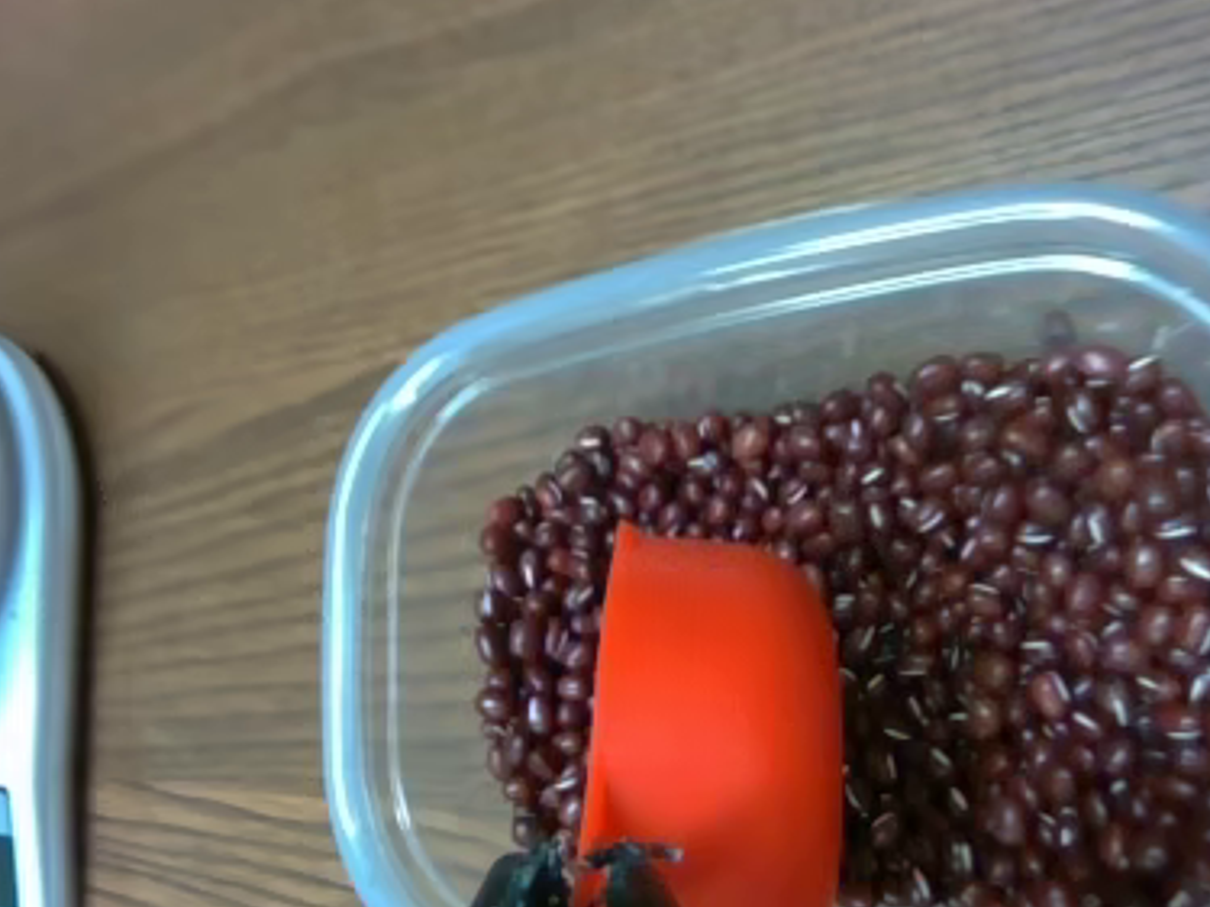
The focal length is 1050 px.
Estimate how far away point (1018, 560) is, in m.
0.167
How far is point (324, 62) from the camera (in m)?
0.319
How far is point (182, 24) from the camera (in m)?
0.360
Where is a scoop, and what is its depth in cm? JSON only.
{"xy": [717, 721], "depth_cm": 12.9}
